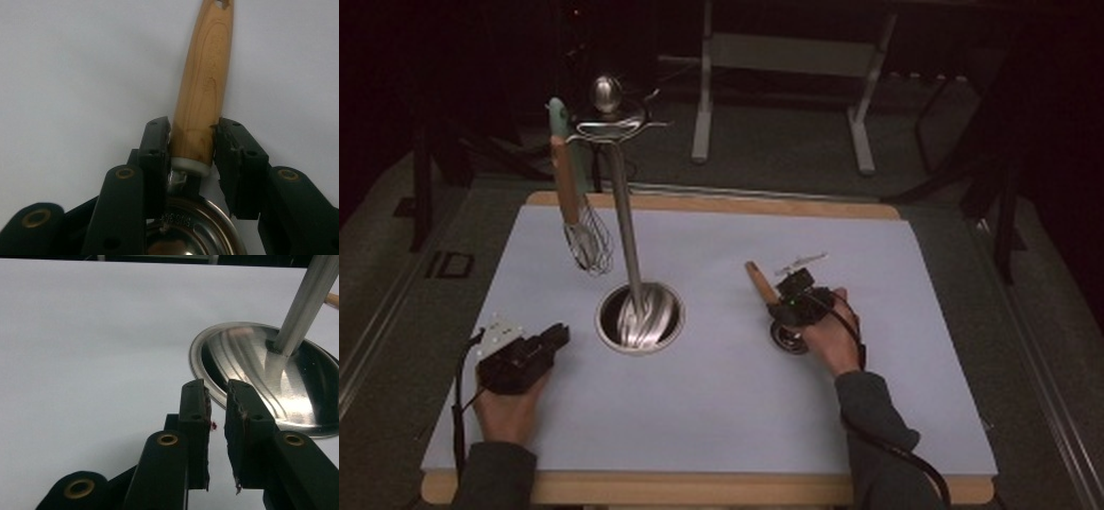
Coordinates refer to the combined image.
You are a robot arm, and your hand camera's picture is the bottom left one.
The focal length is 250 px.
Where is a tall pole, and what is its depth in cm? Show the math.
Location: (307, 302)
Opposite edges: (296, 296), (319, 308)
Size in the image = sqrt((319 - 296)^2 + (308 - 296)^2) = 26 px
Physical size ≈ 1.8 cm
Depth = focal length * physical size / size in the image = 250 * 1.8 / 26 = 17.3 cm
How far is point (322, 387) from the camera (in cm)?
19.9
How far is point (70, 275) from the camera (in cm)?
28.6
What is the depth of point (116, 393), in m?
0.165
